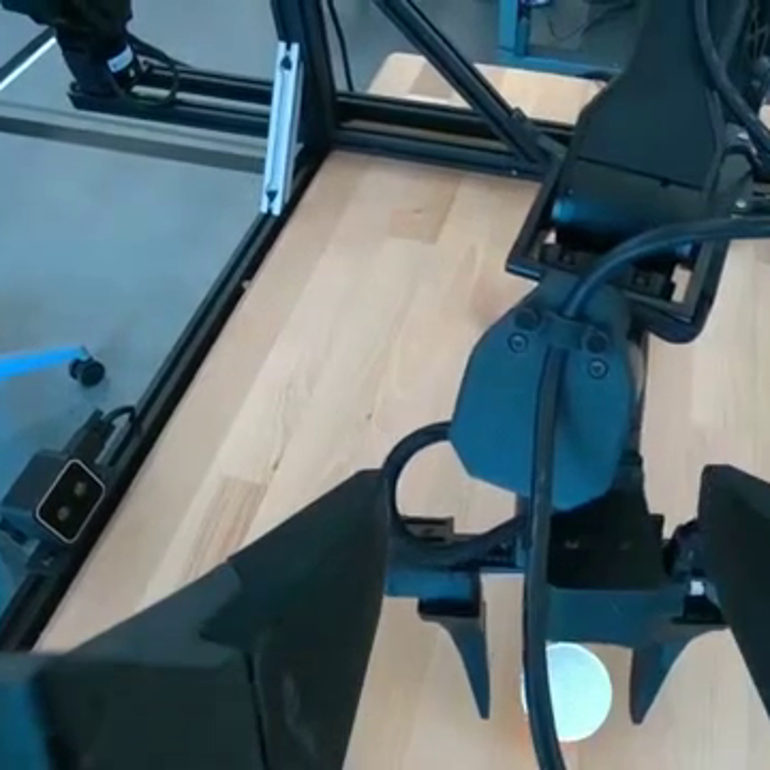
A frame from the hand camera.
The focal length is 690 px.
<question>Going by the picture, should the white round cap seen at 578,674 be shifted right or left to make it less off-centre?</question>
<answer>left</answer>
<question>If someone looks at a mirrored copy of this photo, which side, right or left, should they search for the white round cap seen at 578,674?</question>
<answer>left</answer>
